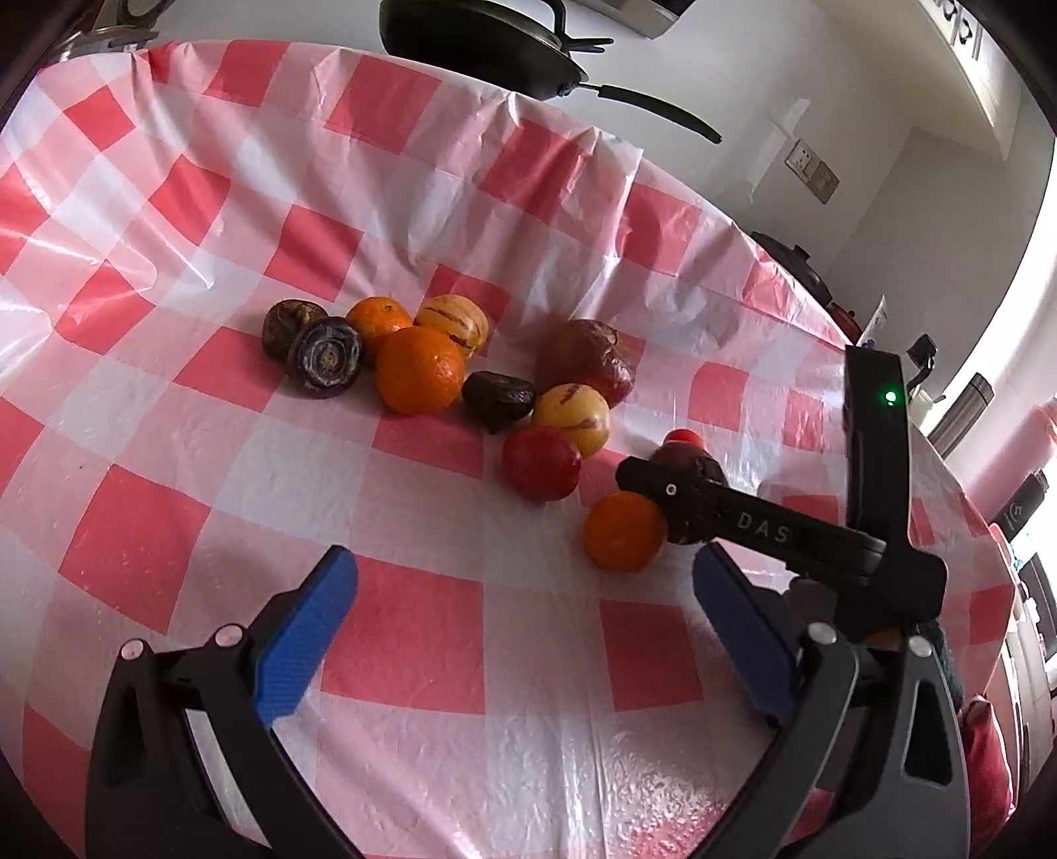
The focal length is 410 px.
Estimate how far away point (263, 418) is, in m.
0.161
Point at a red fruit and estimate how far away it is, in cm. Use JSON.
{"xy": [541, 460], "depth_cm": 19.0}
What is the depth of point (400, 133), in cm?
18.7
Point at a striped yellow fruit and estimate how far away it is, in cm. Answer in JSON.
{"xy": [456, 317], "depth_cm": 22.5}
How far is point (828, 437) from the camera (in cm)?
34.0
